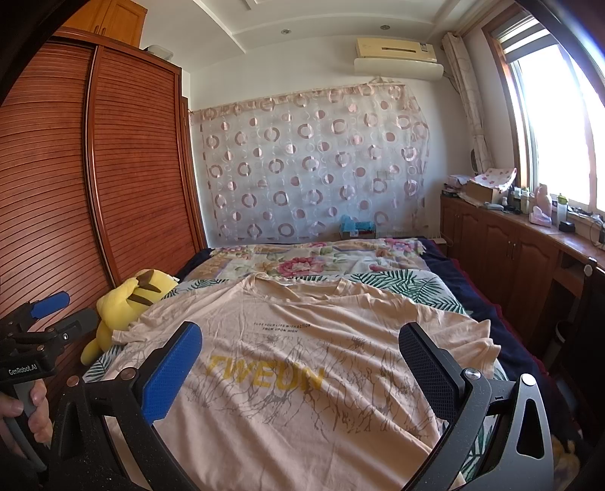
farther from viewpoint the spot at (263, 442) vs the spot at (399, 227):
the spot at (399, 227)
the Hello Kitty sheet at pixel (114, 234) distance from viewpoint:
not found
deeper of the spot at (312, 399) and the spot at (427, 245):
the spot at (427, 245)
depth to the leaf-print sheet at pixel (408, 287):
0.44 m
